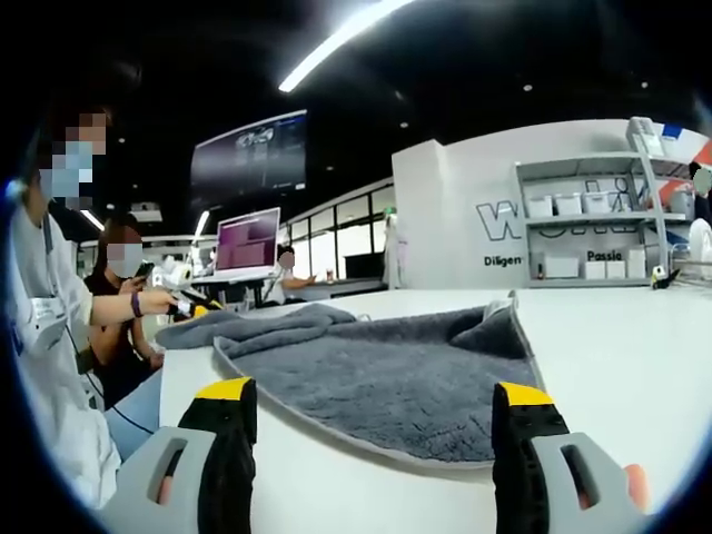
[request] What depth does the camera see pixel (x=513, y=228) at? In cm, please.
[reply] The depth is 233.0 cm.
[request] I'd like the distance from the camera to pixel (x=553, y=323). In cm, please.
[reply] I'd say 34.6 cm.
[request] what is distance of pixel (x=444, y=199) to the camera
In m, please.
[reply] Close to 2.687 m.
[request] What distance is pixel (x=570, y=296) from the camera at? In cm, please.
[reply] Estimated at 58.9 cm.
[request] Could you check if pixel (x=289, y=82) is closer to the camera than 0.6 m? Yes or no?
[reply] no
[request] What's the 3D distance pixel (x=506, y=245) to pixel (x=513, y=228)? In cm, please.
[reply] Roughly 21.6 cm.
